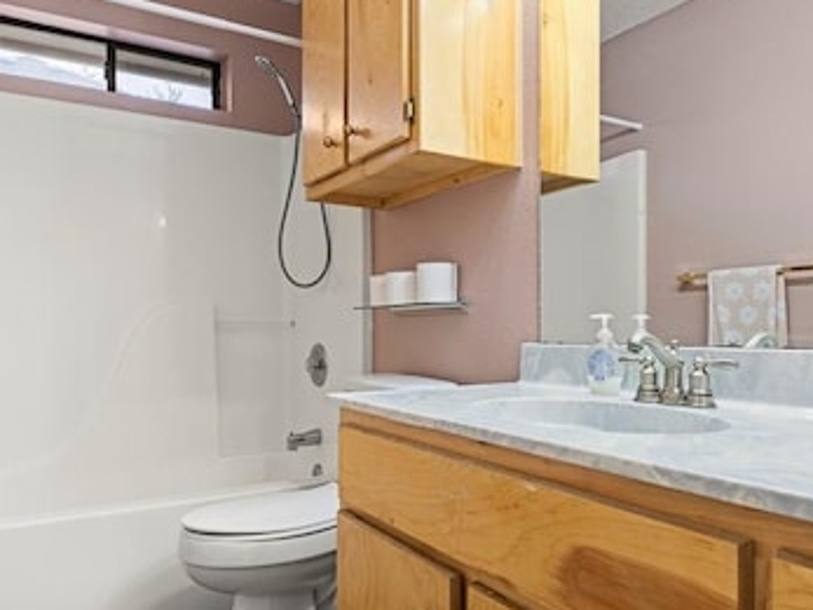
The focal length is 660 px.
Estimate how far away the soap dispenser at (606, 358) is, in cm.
134.5
